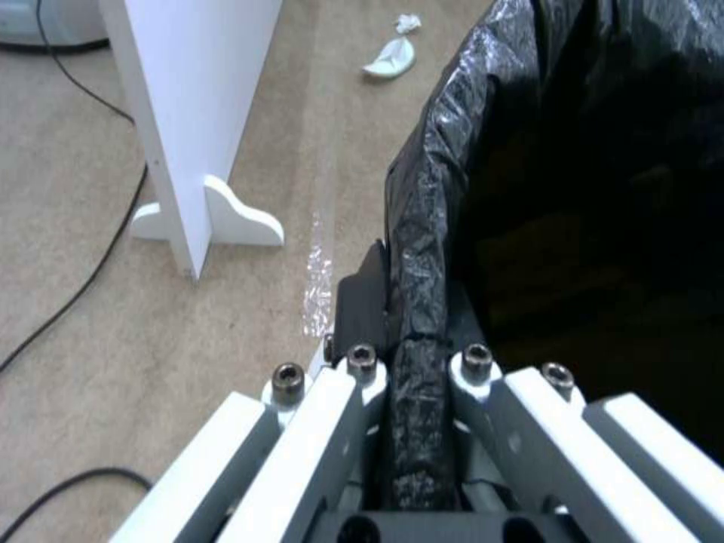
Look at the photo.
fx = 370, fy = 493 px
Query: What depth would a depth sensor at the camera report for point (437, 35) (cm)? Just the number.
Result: 138.1
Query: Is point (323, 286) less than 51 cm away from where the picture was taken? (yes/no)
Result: no
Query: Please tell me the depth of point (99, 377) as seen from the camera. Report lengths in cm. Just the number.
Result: 54.3
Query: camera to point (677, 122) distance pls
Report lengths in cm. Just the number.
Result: 13.6
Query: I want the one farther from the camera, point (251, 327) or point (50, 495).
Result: point (251, 327)
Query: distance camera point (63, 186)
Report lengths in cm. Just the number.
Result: 75.6
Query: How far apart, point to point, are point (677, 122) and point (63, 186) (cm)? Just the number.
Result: 96.6
